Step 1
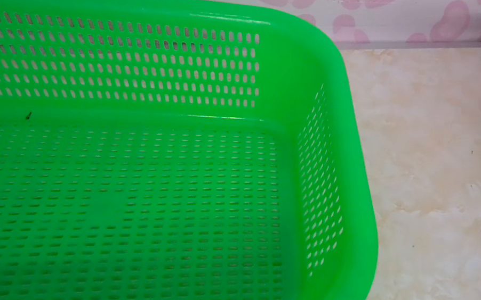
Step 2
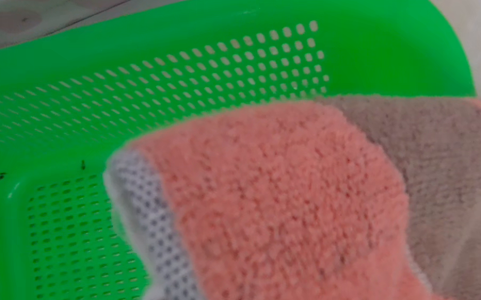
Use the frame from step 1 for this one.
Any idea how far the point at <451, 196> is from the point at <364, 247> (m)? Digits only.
0.188
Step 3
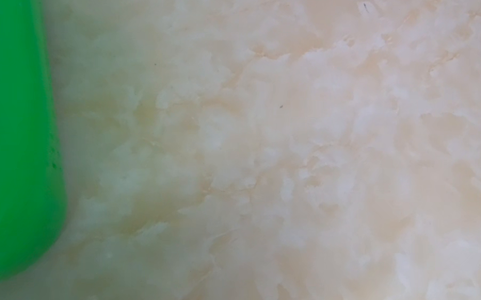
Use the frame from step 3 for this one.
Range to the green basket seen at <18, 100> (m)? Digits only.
0.136
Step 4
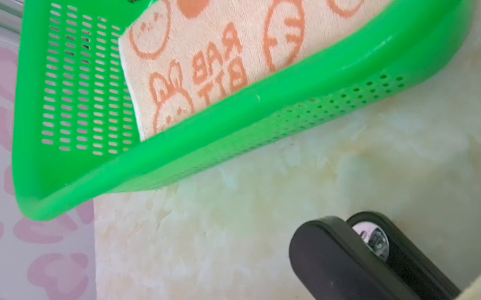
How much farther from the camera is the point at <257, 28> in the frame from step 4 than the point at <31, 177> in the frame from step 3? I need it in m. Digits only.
0.116
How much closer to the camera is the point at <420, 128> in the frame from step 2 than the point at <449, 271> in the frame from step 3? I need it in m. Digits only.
0.096
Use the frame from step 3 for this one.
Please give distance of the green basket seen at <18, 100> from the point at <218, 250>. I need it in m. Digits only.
0.112
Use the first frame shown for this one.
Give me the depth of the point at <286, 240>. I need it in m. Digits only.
0.291
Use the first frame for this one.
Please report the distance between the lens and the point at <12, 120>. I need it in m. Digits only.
0.379
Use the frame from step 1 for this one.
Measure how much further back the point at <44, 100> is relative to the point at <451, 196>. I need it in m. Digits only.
0.060
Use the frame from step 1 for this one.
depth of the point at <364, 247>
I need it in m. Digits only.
0.190
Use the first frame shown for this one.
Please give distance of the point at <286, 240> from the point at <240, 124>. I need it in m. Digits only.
0.127
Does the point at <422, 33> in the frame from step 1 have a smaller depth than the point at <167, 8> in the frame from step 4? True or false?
false
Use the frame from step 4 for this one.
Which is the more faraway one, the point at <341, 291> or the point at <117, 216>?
point at <117, 216>
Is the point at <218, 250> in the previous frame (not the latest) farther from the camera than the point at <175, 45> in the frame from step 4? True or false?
false
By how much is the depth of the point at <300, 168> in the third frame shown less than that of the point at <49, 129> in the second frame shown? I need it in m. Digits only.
0.064
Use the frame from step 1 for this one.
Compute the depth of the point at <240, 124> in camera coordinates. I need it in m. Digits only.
0.370
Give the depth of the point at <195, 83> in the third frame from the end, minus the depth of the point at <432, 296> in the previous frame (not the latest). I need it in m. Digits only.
0.055
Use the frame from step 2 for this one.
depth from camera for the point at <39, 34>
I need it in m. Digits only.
0.378
